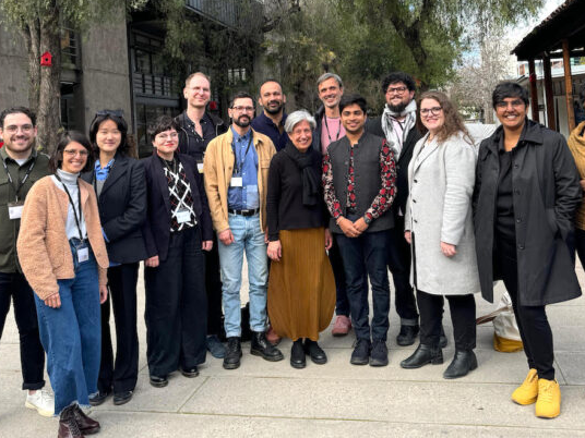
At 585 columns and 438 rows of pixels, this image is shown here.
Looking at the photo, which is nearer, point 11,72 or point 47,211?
point 47,211

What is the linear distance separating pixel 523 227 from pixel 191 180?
2.23 metres

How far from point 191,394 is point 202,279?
0.83m

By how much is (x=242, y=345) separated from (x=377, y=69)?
21536 millimetres

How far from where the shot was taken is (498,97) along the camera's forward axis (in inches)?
137

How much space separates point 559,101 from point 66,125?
51.0 ft

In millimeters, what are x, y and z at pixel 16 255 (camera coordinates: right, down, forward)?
(-1554, 206, 3492)

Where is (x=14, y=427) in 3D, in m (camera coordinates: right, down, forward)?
(-1.61, 1.22, 3.60)

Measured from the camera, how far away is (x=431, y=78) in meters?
19.6

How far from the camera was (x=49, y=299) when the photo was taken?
3.21m

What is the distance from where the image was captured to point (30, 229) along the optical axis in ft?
10.4

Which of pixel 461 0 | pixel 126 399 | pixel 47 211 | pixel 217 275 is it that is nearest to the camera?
pixel 47 211

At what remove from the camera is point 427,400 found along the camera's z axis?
3613mm

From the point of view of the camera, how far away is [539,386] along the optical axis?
3417 millimetres

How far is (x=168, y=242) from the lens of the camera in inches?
160

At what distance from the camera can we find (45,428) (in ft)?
11.7

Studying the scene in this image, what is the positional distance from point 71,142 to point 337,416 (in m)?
2.14

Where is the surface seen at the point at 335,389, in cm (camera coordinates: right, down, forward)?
(28, 109, 388)

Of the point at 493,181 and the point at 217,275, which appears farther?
the point at 217,275

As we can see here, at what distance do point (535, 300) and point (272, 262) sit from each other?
6.41 ft

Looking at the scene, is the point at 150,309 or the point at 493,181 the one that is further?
the point at 150,309

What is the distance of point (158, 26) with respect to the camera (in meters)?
20.4

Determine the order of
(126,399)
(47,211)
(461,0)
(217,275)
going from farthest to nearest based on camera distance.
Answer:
(461,0)
(217,275)
(126,399)
(47,211)
